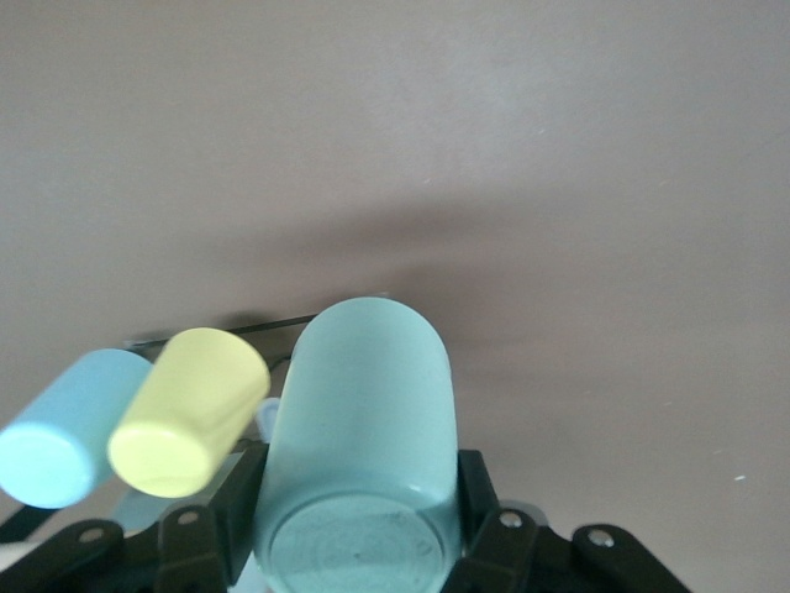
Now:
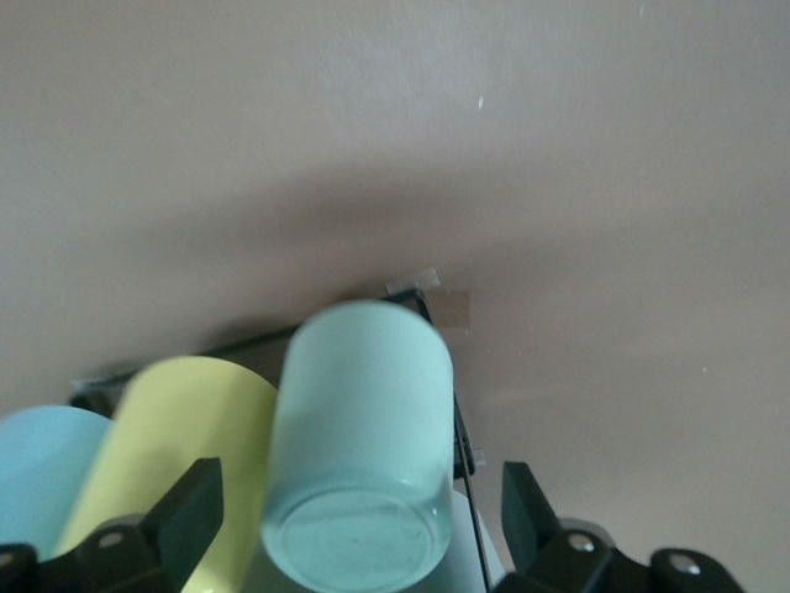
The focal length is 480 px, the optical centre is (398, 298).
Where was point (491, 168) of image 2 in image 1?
[433, 224]
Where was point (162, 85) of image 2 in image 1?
[214, 146]
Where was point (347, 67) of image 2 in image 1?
[338, 146]
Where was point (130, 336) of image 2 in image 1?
[169, 313]
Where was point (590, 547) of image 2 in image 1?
on the gripper
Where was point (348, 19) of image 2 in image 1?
[341, 116]
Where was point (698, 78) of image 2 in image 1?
[582, 177]
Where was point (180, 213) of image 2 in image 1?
[215, 231]
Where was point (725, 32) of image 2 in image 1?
[600, 149]
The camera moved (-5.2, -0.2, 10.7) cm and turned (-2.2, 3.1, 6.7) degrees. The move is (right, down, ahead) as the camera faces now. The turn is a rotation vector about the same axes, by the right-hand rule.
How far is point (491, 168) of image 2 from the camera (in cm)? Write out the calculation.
Same point in image 1: (433, 224)
Lens distortion: small
Without the rotation = (433, 224) rotated by (2.2, -3.1, -6.7) degrees = (397, 203)
Shift in x = 397 - 491 = -94 px
Pixels from centre = 397 - 398 = -1 px
Depth = (focal length · move right - pixels from centre · move ahead) / shift = (480 · (-5.2) - (-1) · 10.7) / (-94) = (-2496 - (-10.7)) / (-94) = -2485.3 / (-94) = 26.4 cm
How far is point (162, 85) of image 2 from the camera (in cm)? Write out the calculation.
Same point in image 1: (214, 146)
Lens distortion: small
Without the rotation = (214, 146) rotated by (2.2, -3.1, -6.7) degrees = (163, 147)
Shift in y = 147 - 85 = 62 px
Pixels from centre = 147 - 298 = -151 px
Depth = (focal length · move down - pixels from centre · move ahead) / shift = (480 · (-0.2) - (-151) · 10.7) / 62 = (-96 - (-1615.7)) / 62 = 1519.7 / 62 = 24.5 cm
